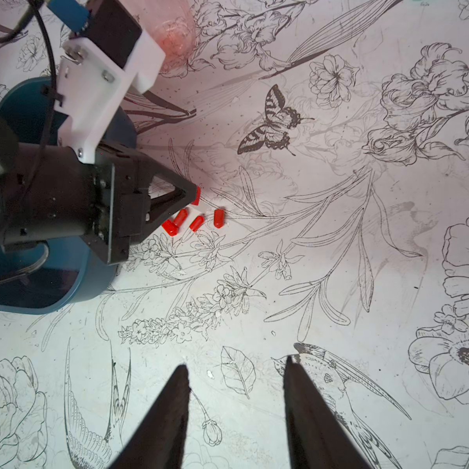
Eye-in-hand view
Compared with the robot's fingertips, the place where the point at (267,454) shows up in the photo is lower.
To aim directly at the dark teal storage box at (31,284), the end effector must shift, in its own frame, down.
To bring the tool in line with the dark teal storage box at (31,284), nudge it left.
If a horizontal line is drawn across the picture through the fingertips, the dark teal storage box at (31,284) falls above it.
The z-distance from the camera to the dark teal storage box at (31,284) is 12.9 inches.
